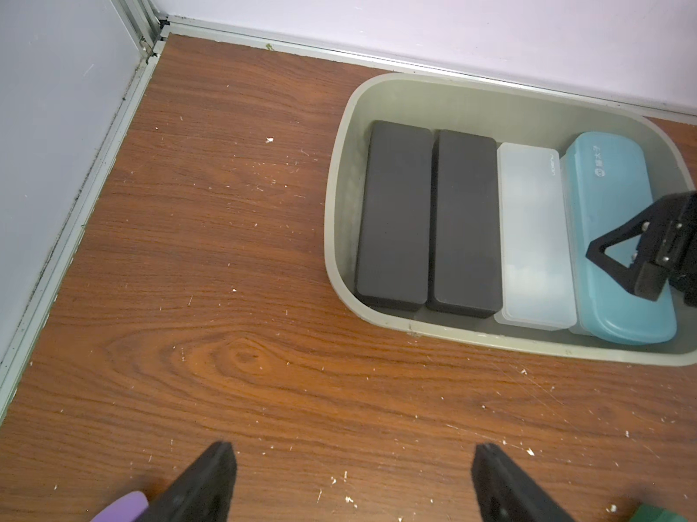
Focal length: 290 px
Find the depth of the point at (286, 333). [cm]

28.4cm

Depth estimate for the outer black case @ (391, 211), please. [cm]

29.9cm

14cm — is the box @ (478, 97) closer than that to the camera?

No

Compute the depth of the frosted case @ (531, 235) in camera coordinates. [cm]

29.9cm

